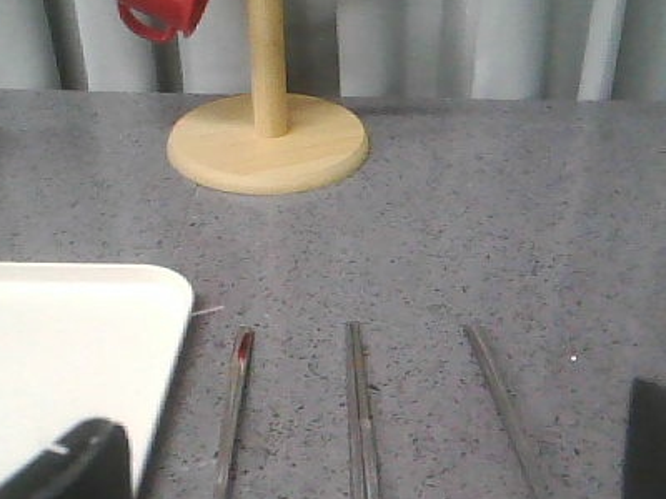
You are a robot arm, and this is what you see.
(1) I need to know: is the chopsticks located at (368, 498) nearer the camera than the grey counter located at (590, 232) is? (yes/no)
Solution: yes
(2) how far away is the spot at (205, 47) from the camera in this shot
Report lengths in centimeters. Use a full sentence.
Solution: The distance between the lens and the spot at (205, 47) is 70.3 centimeters.
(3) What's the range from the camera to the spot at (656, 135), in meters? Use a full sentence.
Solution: In this image, the depth of the spot at (656, 135) is roughly 0.640 meters.
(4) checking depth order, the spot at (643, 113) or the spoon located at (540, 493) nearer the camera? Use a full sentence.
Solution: Checking the spot at (643, 113) against the spoon located at (540, 493), the one with less depth is the spoon located at (540, 493).
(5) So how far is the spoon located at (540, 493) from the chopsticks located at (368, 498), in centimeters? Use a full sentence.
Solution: The chopsticks located at (368, 498) lies at a distance from the spoon located at (540, 493) of about 7.4 centimeters.
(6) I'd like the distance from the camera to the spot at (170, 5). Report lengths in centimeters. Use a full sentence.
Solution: The spot at (170, 5) appears at a camera distance of 54.2 centimeters.
